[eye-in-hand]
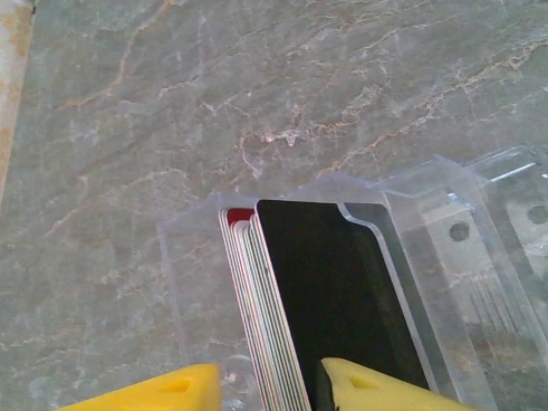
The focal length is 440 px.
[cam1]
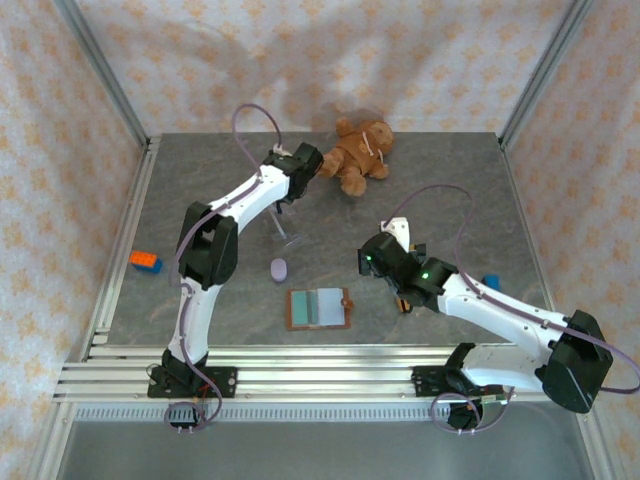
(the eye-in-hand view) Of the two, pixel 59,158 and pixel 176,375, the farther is pixel 59,158.
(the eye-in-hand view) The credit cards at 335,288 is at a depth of 0.117 meters.
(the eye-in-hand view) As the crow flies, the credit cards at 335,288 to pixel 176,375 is 0.050 meters.
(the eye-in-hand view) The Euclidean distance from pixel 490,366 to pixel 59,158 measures 0.324 meters.
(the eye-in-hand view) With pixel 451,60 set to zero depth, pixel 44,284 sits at 0.136 meters.
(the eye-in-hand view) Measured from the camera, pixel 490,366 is 0.161 meters away.
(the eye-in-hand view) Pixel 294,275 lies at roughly 0.108 meters from the camera.
